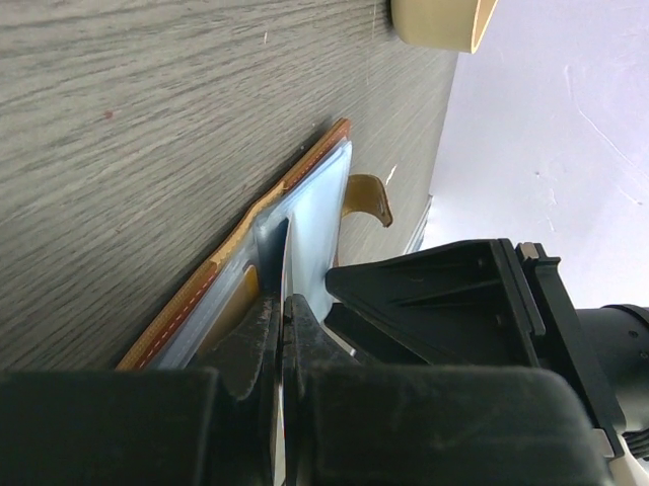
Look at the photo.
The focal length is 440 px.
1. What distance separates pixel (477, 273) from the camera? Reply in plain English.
That's 0.203 m.
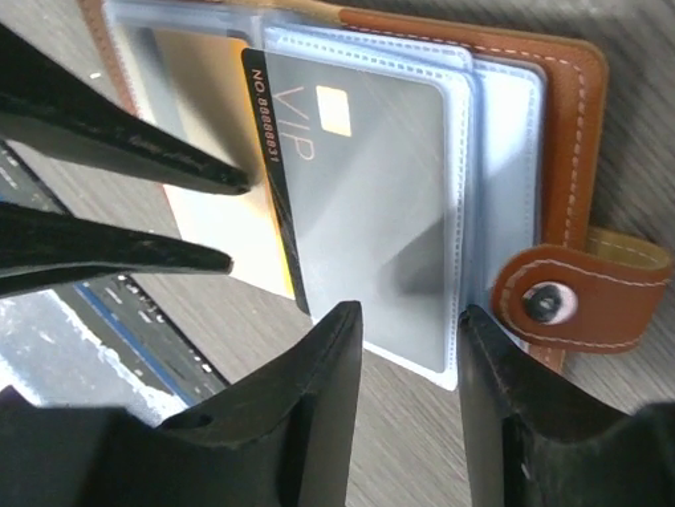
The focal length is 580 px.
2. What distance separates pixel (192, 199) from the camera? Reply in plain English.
That's 0.195 m.
